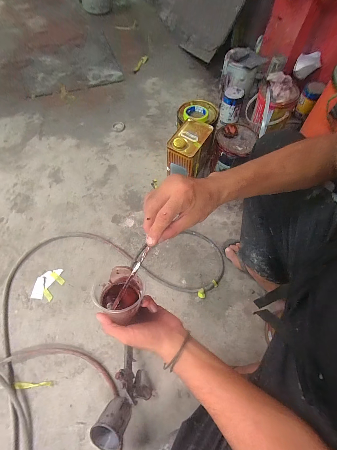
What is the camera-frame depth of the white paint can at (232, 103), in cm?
101.0
